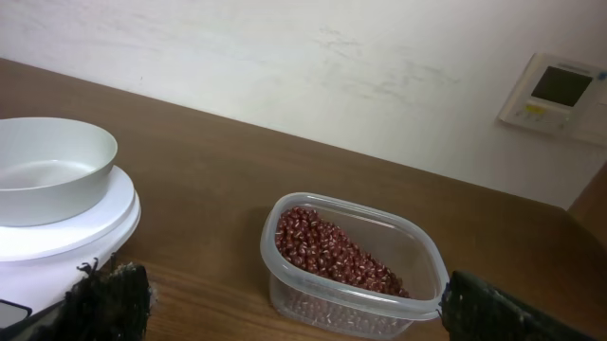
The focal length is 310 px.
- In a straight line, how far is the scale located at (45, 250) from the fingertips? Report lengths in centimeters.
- Approximately 24.2 cm.
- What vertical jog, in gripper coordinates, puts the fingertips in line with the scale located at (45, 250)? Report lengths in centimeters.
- 8.3 cm down.
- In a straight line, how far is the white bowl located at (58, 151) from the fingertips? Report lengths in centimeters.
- Approximately 32.8 cm.
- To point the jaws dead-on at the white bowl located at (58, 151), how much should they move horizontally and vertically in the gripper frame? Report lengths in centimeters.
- 24.6 cm to the left; 3.9 cm down.
